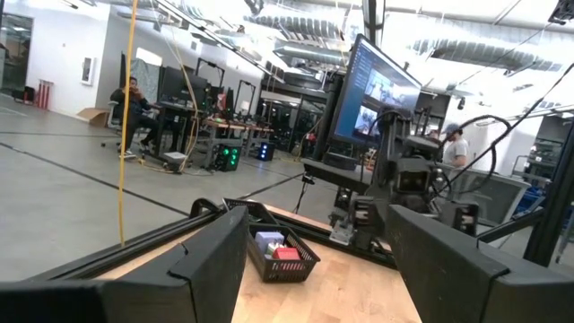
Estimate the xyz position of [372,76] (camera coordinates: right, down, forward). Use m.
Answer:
(0.357, -0.375, 1.240)

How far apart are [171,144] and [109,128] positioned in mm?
1990

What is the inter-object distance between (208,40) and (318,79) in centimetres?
238.7

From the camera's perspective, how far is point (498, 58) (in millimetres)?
4309

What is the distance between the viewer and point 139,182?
342.4cm

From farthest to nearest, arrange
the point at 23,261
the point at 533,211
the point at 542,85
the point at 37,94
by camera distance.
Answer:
the point at 37,94 → the point at 542,85 → the point at 23,261 → the point at 533,211

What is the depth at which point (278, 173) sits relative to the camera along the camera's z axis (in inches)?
213.63

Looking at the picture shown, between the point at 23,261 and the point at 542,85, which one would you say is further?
the point at 542,85

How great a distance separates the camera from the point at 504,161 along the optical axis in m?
4.770

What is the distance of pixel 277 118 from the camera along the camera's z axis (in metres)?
6.095

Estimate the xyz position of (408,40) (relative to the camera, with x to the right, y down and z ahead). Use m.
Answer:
(1.889, -1.958, 4.571)

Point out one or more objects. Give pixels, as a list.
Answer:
- black mesh basket (279, 256)

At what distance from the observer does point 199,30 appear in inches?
231.39

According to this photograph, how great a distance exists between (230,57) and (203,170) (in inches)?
101.31

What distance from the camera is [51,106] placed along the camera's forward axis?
612.0 centimetres

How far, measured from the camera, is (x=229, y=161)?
4.962m

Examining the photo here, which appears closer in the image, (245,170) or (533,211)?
(533,211)

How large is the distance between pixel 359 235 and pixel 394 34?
473.3 centimetres
